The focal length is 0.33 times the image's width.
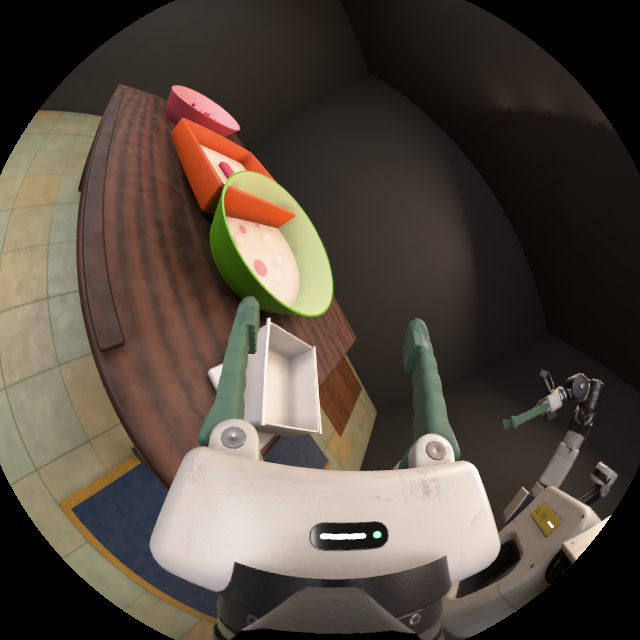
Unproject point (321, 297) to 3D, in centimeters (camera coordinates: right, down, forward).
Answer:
(0.5, -7.3, 68.8)

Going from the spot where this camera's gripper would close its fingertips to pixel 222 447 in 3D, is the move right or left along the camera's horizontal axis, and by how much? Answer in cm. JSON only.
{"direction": "left", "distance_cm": 4.5}

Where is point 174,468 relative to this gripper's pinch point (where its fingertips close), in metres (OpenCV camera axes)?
(-0.227, 0.217, 0.029)

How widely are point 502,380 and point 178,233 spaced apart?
8.768 ft

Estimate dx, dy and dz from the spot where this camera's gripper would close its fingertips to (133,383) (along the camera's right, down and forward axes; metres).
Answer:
(-0.289, 0.091, 0.041)

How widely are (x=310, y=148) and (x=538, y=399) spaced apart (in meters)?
3.71

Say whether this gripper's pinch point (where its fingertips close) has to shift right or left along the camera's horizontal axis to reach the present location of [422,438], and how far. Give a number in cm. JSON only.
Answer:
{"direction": "right", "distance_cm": 2.9}

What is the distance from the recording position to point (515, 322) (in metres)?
1.71

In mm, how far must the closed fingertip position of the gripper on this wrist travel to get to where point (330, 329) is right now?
685

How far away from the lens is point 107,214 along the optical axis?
0.23 m

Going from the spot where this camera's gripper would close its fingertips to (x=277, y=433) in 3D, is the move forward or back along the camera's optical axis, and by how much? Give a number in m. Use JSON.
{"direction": "forward", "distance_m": 0.183}

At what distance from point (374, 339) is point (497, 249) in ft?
5.95

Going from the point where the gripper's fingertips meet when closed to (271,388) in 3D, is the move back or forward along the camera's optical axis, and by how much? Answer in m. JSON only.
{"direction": "forward", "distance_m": 0.255}

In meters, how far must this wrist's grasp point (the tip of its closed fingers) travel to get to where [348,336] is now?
0.82

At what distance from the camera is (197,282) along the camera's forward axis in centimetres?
40.7

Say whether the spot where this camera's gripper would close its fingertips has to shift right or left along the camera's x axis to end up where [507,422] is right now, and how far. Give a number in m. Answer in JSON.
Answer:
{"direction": "right", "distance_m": 0.551}

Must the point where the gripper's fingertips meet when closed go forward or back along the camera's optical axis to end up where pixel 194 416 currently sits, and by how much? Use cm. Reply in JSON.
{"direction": "forward", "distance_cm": 10.5}

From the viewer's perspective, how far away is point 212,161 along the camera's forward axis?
1.953 ft

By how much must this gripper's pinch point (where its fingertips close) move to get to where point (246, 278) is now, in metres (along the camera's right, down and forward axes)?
(-0.161, -0.087, 0.229)

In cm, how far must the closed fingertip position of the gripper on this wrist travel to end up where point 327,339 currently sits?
62.6
